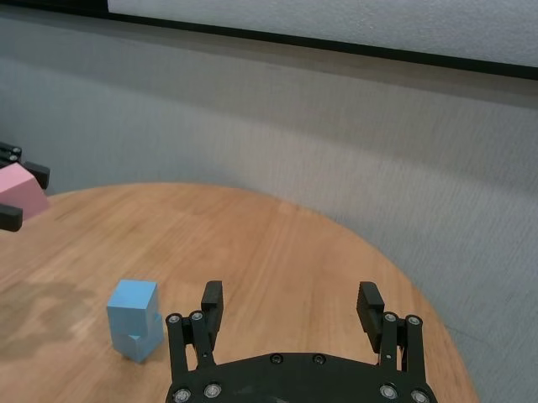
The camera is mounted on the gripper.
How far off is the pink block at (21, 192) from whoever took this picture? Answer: about 9.3 in
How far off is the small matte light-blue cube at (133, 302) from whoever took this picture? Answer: about 9.9 in
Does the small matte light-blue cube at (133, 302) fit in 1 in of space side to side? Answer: no
